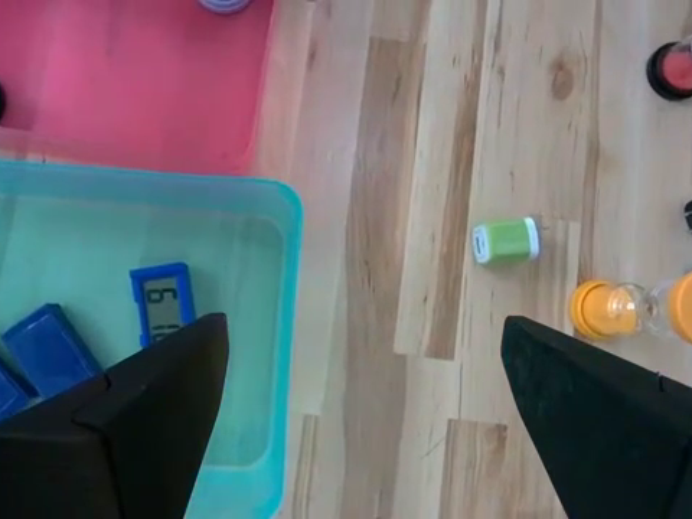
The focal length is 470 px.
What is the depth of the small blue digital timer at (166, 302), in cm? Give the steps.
Real size ≈ 3.3 cm
Edge pixels: (139, 307), (192, 298)
Apparent size = √((192 − 139)² + (307 − 298)²) = 54 px
Depth = focal length × real size ÷ apparent size = 470 × 3.3 ÷ 54 = 28.7 cm
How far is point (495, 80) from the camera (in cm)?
35.4
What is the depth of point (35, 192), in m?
0.307
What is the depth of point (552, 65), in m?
0.360
